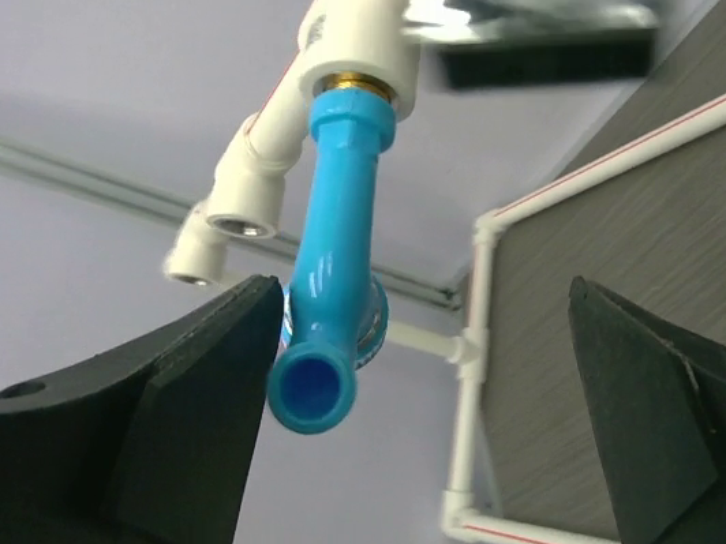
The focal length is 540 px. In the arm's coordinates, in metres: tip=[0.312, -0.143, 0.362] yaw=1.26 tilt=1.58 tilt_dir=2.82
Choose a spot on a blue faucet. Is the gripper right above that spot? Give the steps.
Blue faucet: at (332, 286)
Going straight down, the gripper lands at: (426, 286)
Gap right in the image ≈ -0.007 m
Gap up in the image ≈ -0.005 m
Image right, in the arm's axes = (cos(yaw), sin(yaw)) = (cos(1.26), sin(1.26)) = (0.306, 0.952)
Image up, in the arm's axes = (-sin(yaw), cos(yaw)) = (-0.952, 0.306)
Move = gap right · image right + gap up · image up = -0.007 · (0.306, 0.952) + (-0.005) · (-0.952, 0.306) = (0.003, -0.008) m
Goal = tip + move = (0.312, -0.143) + (0.003, -0.008) = (0.315, -0.151) m
Length of the move = √(0.003² + (-0.008)²) = 0.009 m
Lined up (within 0.02 m)? 0.009 < 0.02, so yes
